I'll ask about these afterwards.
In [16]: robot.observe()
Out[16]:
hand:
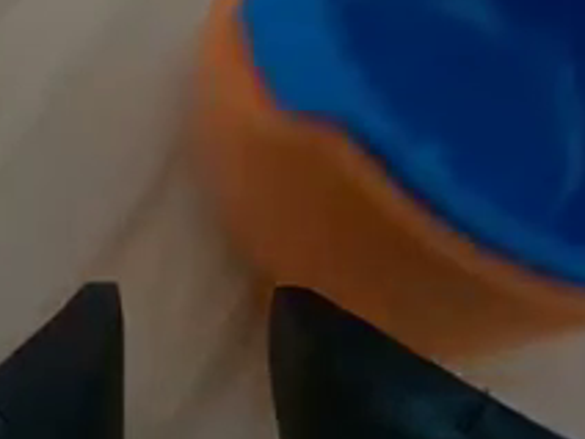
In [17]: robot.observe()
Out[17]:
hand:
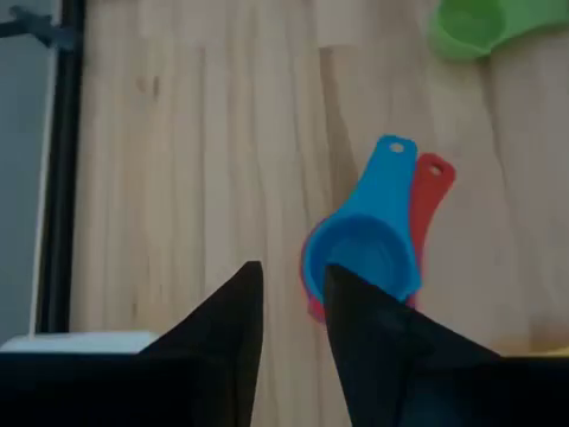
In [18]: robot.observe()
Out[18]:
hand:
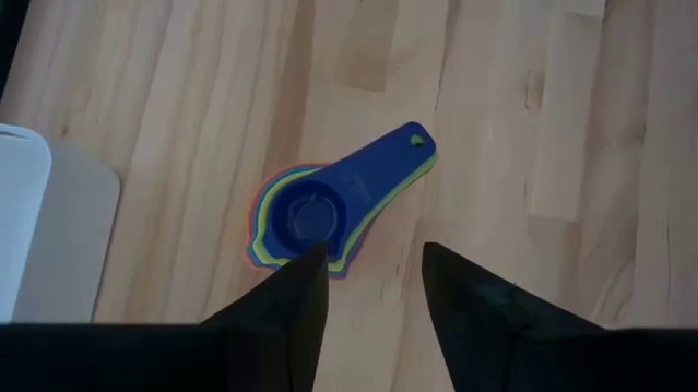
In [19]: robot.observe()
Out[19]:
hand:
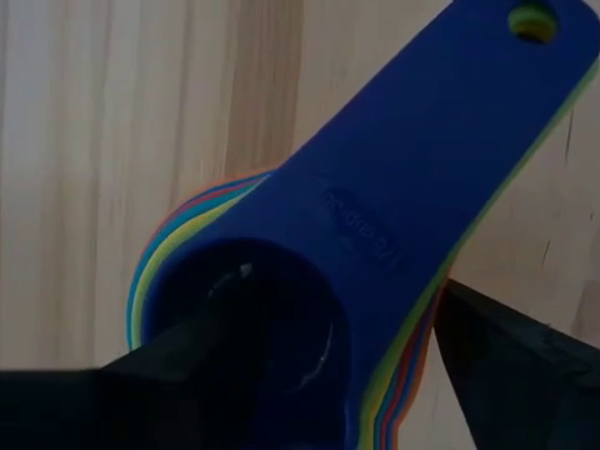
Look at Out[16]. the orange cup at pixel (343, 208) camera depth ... 113 millimeters
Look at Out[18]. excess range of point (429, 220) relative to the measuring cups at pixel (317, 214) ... 56 millimeters
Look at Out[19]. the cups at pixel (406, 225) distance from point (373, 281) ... 13 millimeters
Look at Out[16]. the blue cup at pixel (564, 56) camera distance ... 157 millimeters
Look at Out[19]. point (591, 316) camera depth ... 131 millimeters
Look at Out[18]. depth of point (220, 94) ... 317 millimeters
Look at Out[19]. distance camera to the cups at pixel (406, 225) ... 79 millimeters
